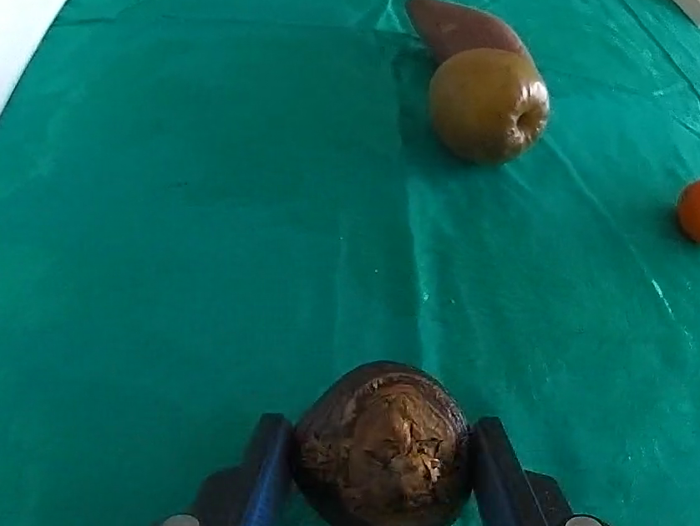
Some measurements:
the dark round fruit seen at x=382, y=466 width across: 39 millimeters
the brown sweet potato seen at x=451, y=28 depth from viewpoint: 216 millimeters
